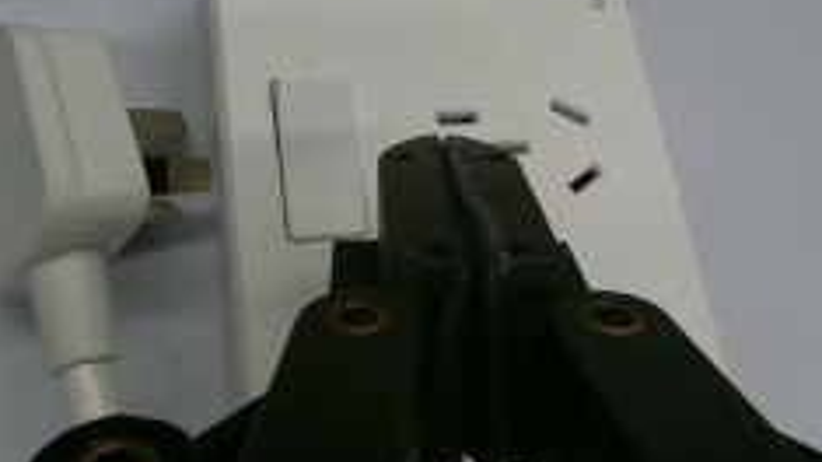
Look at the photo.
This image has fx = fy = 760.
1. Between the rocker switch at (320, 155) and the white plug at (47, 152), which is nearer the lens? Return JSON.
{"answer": "white plug"}
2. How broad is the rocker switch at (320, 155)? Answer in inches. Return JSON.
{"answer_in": 0.6}
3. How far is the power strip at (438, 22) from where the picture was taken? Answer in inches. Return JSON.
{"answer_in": 5.8}
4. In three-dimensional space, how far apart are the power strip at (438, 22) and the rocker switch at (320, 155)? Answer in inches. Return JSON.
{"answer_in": 1.5}
